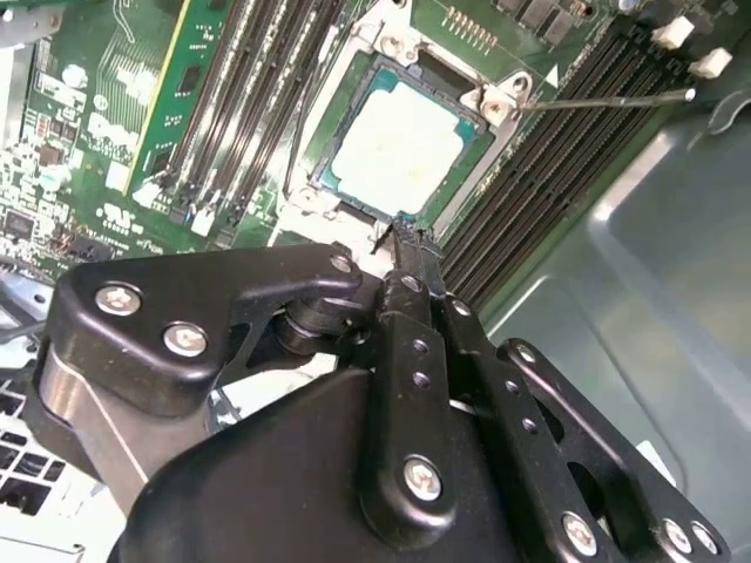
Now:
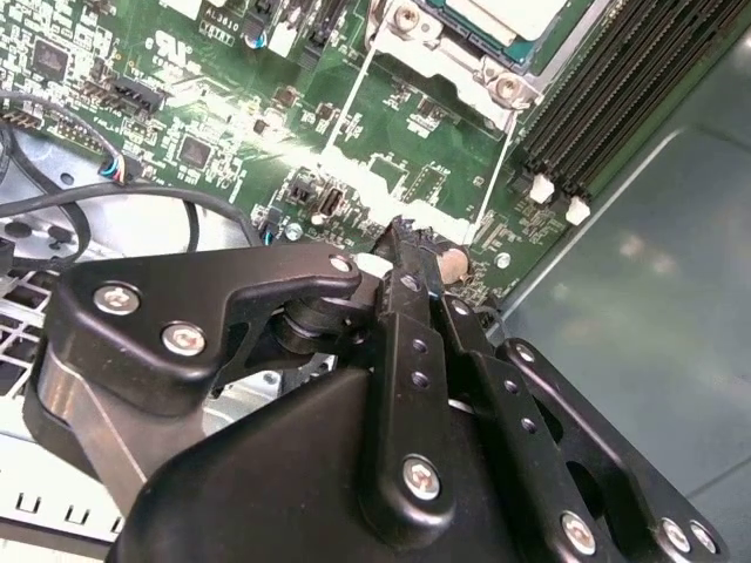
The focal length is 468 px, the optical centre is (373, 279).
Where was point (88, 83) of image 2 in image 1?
[51, 240]
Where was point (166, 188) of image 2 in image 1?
hidden
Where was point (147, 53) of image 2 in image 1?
[98, 219]
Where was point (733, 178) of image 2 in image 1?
[572, 336]
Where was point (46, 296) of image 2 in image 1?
[22, 400]
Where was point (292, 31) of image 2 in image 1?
[210, 216]
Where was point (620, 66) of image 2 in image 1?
[494, 225]
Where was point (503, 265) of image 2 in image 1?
hidden
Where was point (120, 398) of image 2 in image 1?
on the gripper
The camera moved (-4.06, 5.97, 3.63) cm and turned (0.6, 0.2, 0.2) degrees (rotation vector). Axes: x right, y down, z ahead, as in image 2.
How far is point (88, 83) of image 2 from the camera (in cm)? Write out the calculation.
Same point in image 1: (51, 240)
Lens distortion: small
Without the rotation = (51, 240) rotated by (-0.6, -0.2, -0.2) degrees = (49, 246)
Shift in y = 246 − 83 = 163 px
Pixels from centre = 246 − 279 = -33 px
Depth = (focal length × move down − pixels from centre × move ahead) / shift = (468 × 5.97 − (-33) × 3.63) / 163 = (2793.96 − (-119.79)) / 163 = 2913.75 / 163 = 17.9 cm
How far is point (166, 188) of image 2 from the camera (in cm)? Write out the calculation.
Same point in image 1: hidden, so can't triangulate
Estimated depth ≈ 19.2 cm
